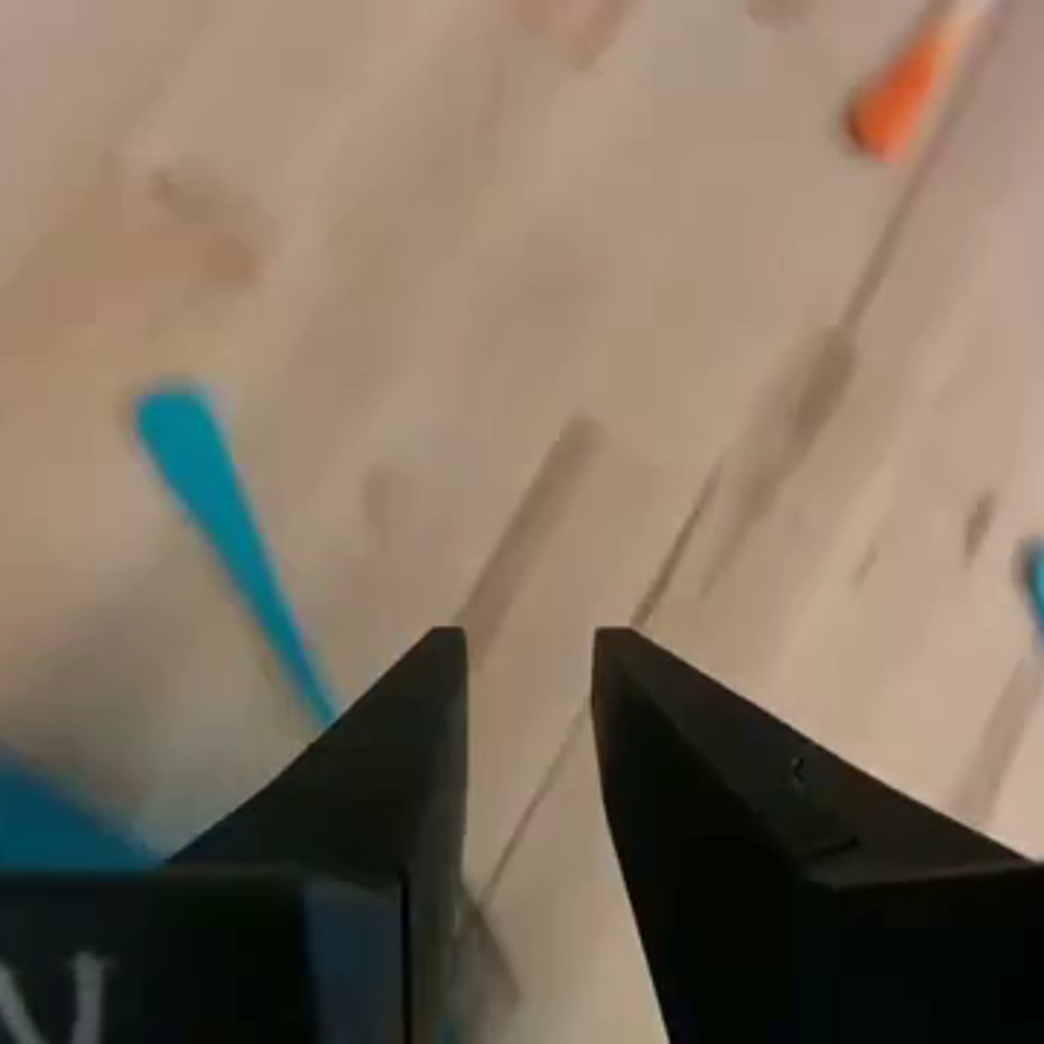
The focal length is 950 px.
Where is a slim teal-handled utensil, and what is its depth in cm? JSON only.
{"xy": [181, 433], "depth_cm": 22.8}
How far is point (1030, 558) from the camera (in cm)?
29.2
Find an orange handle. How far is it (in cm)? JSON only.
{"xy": [894, 100], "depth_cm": 28.1}
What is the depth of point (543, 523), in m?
0.251
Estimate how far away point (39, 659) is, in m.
0.219
